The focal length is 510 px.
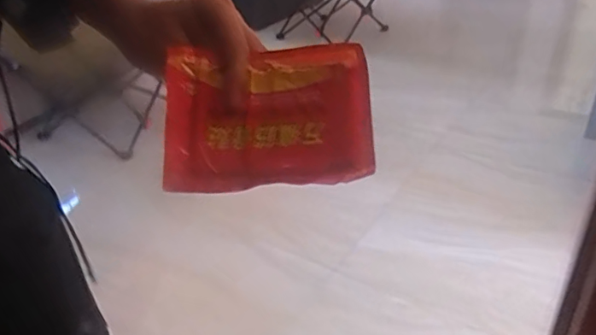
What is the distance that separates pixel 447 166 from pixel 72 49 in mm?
1283

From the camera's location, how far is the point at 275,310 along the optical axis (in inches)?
51.56

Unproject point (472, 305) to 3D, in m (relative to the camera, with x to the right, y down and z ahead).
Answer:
(0.431, 0.340, 1.276)

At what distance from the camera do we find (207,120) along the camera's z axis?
335 millimetres

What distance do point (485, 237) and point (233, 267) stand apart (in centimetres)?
72.6

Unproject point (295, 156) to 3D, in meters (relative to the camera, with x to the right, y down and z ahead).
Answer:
(-0.002, -0.007, 0.327)

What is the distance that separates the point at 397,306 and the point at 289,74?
1.08m

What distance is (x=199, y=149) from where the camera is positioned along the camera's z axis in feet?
1.08

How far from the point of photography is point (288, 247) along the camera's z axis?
4.932 feet

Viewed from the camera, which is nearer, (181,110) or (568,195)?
(181,110)

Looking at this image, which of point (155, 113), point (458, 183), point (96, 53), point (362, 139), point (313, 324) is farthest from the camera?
point (155, 113)

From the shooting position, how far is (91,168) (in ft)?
6.03

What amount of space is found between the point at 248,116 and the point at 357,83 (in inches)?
2.92

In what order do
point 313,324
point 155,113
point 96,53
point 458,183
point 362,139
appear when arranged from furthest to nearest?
point 155,113, point 458,183, point 96,53, point 313,324, point 362,139

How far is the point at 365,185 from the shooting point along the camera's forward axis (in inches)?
67.40

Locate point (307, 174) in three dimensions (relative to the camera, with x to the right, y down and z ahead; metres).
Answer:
(0.006, 0.005, 0.322)

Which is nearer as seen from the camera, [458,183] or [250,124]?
[250,124]

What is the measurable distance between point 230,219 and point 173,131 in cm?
128.1

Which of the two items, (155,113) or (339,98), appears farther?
(155,113)

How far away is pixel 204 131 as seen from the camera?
1.094 ft

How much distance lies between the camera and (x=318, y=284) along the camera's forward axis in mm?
1386

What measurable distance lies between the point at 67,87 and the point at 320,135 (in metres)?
1.79

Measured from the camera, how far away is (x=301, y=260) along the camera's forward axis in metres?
1.46
